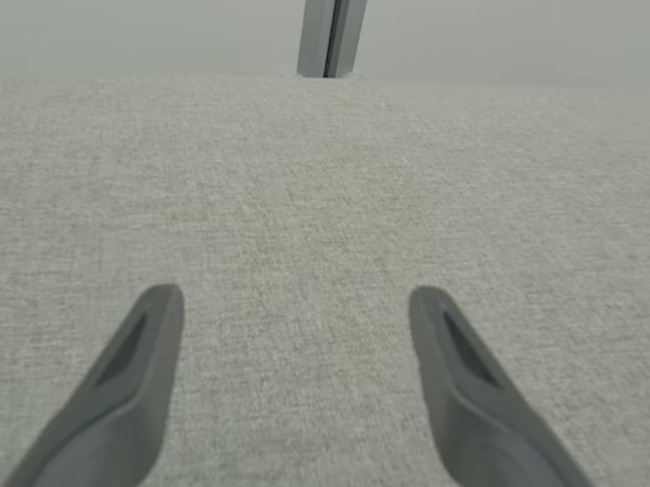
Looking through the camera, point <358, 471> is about 14.0 centimetres away.
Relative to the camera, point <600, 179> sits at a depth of 27.1 centimetres.
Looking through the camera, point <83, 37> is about 56.8 centimetres away.
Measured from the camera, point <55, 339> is 15.7 centimetres away.
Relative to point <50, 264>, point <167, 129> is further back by 7.9 centimetres.
